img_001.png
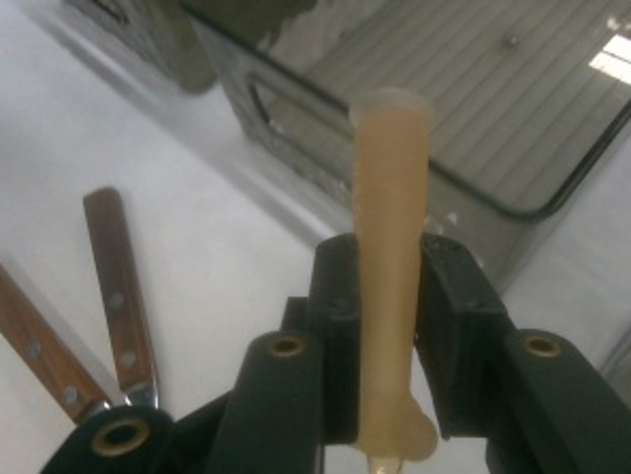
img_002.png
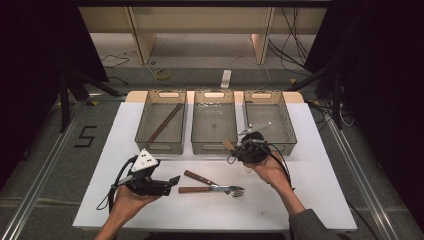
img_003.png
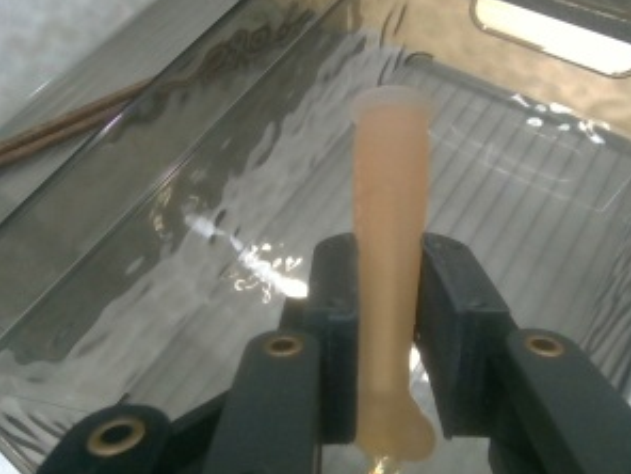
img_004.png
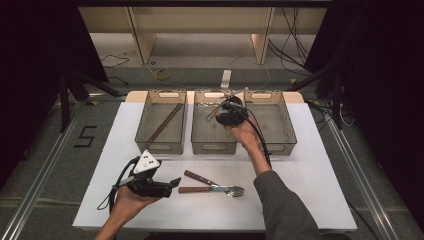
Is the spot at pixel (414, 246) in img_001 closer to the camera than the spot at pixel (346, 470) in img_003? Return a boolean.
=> True
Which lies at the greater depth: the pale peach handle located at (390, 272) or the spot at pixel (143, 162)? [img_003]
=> spot at pixel (143, 162)
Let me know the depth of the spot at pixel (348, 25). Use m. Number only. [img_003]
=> 0.213
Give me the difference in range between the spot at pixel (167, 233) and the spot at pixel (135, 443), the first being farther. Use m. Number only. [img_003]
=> 0.121
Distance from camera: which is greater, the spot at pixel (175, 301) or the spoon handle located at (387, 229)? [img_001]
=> spot at pixel (175, 301)
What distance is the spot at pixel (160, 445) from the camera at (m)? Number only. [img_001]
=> 0.055
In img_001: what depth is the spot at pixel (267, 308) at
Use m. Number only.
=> 0.196
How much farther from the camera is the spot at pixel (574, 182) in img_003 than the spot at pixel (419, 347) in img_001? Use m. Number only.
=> 0.135
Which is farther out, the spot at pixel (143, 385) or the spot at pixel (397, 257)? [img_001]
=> spot at pixel (143, 385)
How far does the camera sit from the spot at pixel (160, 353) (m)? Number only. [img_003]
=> 0.211
